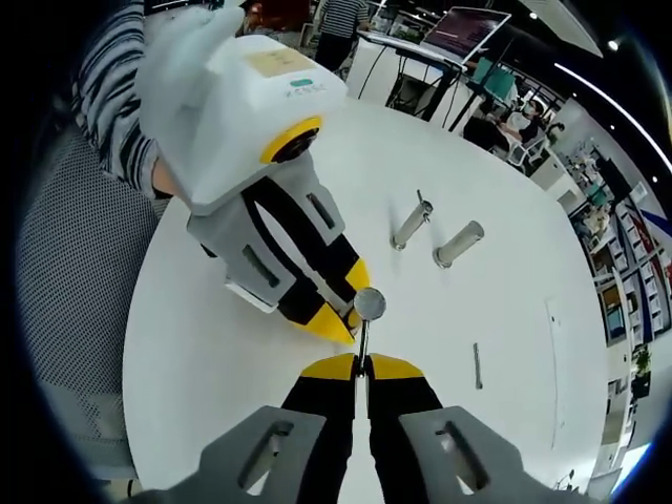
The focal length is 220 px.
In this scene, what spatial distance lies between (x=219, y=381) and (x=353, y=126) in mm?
392

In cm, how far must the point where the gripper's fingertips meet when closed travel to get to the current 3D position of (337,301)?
6.4

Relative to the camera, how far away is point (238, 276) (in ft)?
0.328

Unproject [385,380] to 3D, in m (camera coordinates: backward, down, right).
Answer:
(-0.082, 0.052, 0.015)

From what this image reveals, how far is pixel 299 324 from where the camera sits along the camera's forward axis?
0.405 ft

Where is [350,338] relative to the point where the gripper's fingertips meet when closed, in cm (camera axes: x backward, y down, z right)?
(-1.9, -0.6, -0.4)

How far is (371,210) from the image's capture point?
0.246 m

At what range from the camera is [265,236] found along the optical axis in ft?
0.364

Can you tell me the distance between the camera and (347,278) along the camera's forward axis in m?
0.144

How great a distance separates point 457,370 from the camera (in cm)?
18.1

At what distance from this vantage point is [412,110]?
1.974m

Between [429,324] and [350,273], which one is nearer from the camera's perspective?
[350,273]

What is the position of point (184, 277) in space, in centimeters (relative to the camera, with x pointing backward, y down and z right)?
(-15.5, 1.8, -14.4)

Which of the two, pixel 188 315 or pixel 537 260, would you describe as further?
pixel 537 260

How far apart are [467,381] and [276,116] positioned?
25.2cm

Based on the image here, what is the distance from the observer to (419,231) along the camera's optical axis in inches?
9.89

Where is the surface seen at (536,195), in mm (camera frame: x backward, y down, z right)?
(-500, -194, 589)

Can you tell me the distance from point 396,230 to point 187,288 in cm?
21.8

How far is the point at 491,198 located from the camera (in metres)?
0.356

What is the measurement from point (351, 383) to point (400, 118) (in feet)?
1.639

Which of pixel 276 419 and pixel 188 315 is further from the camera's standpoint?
pixel 188 315

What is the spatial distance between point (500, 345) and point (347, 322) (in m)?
0.205

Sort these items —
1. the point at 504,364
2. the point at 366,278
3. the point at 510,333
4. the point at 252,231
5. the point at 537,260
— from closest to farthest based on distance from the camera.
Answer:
the point at 252,231
the point at 366,278
the point at 504,364
the point at 510,333
the point at 537,260

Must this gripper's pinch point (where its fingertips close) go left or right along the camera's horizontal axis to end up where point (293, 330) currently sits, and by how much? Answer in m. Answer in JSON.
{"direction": "left", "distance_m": 0.048}

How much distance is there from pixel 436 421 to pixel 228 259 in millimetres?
108

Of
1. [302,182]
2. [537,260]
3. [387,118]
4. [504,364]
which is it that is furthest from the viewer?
[387,118]

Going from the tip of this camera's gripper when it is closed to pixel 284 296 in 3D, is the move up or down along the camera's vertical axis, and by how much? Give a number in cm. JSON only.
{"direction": "up", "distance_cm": 4.0}
